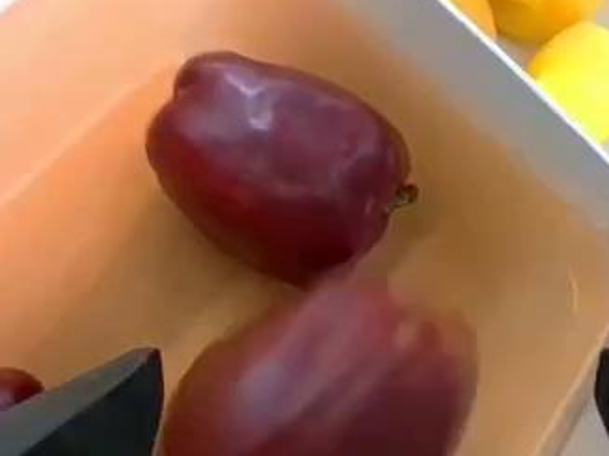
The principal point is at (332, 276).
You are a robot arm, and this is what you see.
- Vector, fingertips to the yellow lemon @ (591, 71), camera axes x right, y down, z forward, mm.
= (89, -97, 119)
